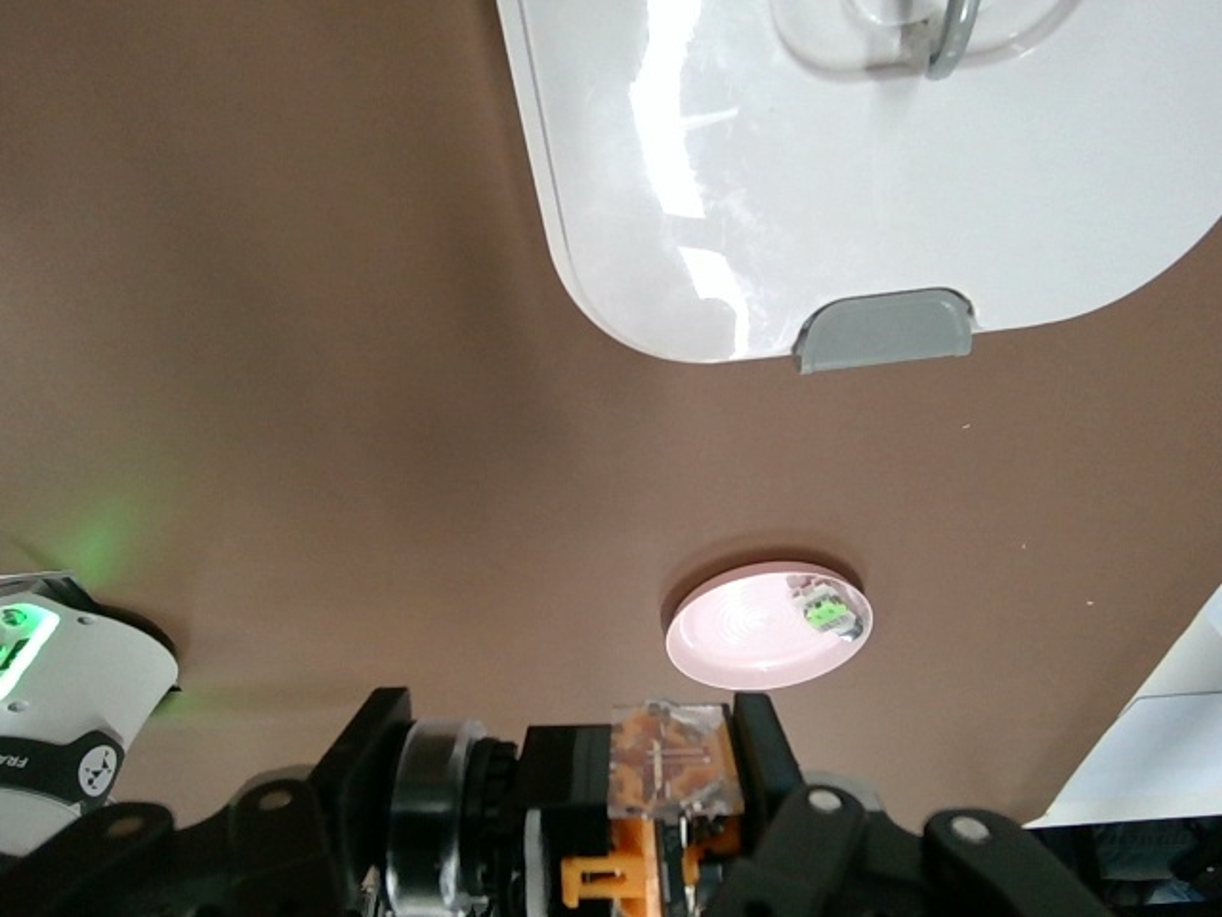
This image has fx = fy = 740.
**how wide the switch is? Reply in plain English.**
I'd estimate 2.2 centimetres.

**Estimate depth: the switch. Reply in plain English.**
It's roughly 13.0 centimetres from the lens.

